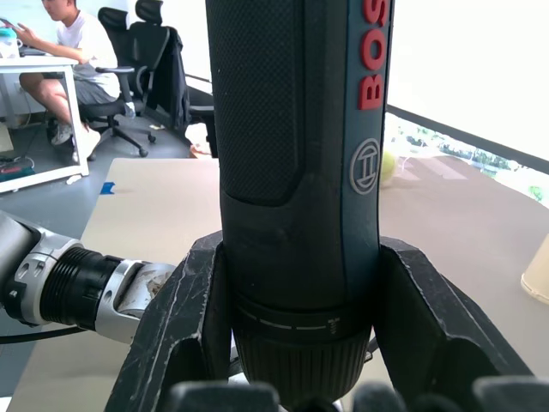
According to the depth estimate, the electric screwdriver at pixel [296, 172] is 2.5 inches from the camera.
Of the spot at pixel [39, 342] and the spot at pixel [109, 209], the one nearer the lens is the spot at pixel [39, 342].
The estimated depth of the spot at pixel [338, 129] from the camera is 2.4 inches.
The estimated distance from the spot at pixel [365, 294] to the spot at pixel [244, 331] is 1.2 inches.
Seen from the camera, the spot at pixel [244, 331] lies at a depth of 3.2 inches.
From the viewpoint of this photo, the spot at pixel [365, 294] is 3.1 inches away.
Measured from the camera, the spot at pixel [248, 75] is 2.4 inches away.
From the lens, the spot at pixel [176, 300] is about 2.4 inches away.
